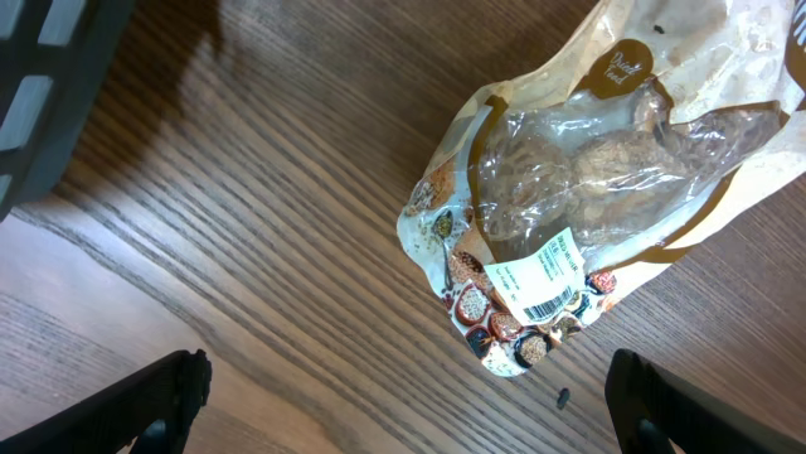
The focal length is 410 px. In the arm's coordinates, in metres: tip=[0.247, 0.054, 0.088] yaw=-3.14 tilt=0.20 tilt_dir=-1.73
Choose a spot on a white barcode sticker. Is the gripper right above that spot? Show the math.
White barcode sticker: pixel (538, 281)
Where the gripper would land: (396, 244)
Gap right in the image ~ 0.059 m
Gap up in the image ~ -0.007 m
Image right, in the arm's axes = (cos(yaw), sin(yaw)) = (cos(-3.14), sin(-3.14)) = (-1.000, -0.002)
Image up, in the arm's axes = (-sin(yaw), cos(yaw)) = (0.002, -1.000)
Move = gap right * image right + gap up * image up = 0.059 * (-1.000, -0.002) + (-0.007) * (0.002, -1.000) = (-0.059, 0.007) m
Target = tip + move = (0.247, 0.054) + (-0.059, 0.007) = (0.188, 0.061) m
Length of the move = sqrt((-0.059)**2 + 0.007**2) = 0.059 m
Lined up (within 0.02 m)? 0.059 >= 0.02, so no
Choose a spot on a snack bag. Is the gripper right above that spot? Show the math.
Snack bag: pixel (606, 155)
Where the gripper would land: (396, 244)
Gap right in the image ~ 0.077 m
Gap up in the image ~ 0.045 m
Image right, in the arm's axes = (cos(yaw), sin(yaw)) = (cos(-3.14), sin(-3.14)) = (-1.000, -0.002)
Image up, in the arm's axes = (-sin(yaw), cos(yaw)) = (0.002, -1.000)
Move = gap right * image right + gap up * image up = 0.077 * (-1.000, -0.002) + 0.045 * (0.002, -1.000) = (-0.077, -0.045) m
Target = tip + move = (0.247, 0.054) + (-0.077, -0.045) = (0.170, 0.009) m
Length of the move = sqrt((-0.077)**2 + (-0.045)**2) = 0.089 m
Lined up (within 0.02 m)? 0.089 >= 0.02, so no
